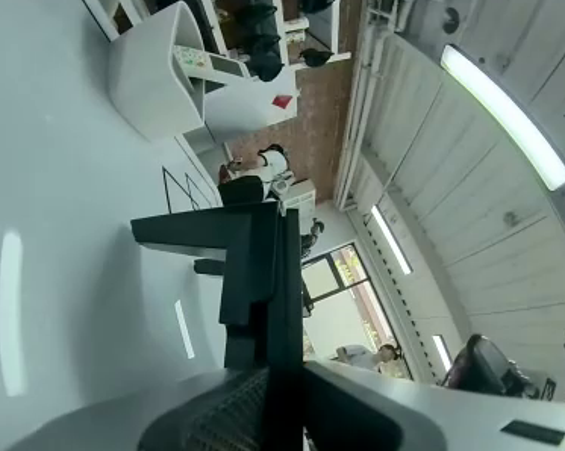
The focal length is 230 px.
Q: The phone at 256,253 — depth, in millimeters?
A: About 120 mm.
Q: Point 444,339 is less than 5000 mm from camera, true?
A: Yes.
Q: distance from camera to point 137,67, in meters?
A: About 0.167 m.
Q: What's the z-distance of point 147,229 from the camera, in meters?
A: About 0.138 m.
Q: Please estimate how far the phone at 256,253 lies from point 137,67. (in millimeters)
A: About 202 mm.
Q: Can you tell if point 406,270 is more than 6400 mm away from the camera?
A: No.
